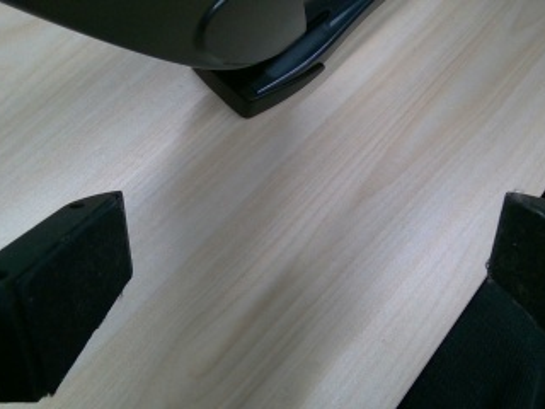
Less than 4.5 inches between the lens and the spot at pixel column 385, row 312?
nope
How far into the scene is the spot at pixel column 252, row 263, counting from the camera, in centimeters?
The spot at pixel column 252, row 263 sits about 16.4 centimeters away.
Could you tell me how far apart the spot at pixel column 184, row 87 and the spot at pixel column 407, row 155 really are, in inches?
Roughly 4.6 inches in a straight line.
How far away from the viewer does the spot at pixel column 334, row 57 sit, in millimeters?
That's 197 millimeters.
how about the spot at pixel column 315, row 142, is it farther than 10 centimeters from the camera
yep
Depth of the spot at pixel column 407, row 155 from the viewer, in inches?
It's 7.2 inches away.
